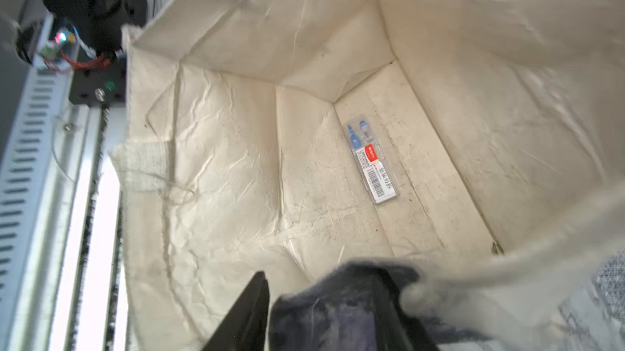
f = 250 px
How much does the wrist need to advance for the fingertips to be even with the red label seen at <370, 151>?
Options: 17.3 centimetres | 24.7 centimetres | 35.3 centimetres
24.7 centimetres
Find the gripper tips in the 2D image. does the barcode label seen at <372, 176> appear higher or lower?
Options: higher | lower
higher
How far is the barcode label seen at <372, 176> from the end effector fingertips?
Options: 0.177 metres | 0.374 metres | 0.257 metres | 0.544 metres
0.257 metres
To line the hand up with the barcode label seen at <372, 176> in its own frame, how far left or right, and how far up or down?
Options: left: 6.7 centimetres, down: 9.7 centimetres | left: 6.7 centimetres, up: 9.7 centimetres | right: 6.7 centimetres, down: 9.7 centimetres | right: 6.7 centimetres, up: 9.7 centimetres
right: 6.7 centimetres, down: 9.7 centimetres
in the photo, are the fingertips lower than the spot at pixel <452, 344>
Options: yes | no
no
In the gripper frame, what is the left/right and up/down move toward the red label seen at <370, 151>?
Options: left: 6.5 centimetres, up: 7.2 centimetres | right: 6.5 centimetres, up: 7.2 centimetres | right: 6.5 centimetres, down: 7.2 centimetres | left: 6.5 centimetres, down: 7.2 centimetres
right: 6.5 centimetres, down: 7.2 centimetres
